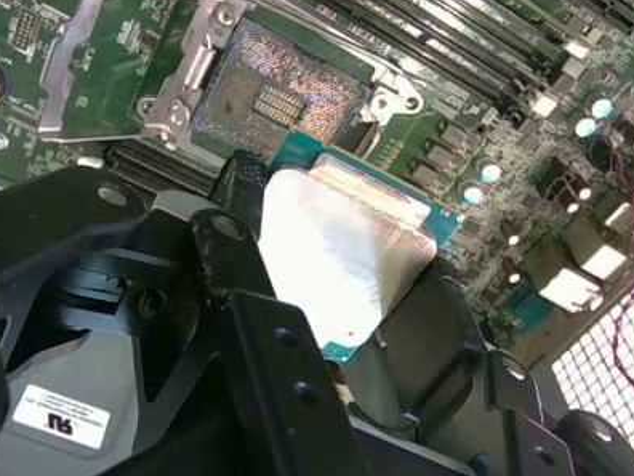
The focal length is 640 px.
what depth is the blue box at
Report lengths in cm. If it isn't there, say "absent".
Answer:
absent
